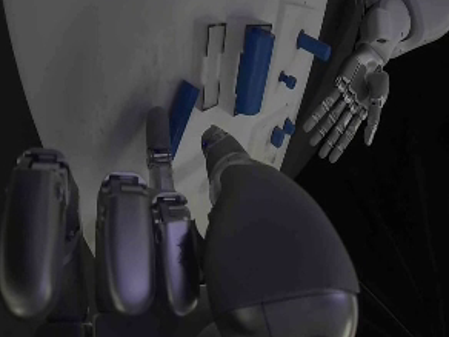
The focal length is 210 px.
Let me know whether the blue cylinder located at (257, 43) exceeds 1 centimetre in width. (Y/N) Y
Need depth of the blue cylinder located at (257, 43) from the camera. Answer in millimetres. 147 millimetres
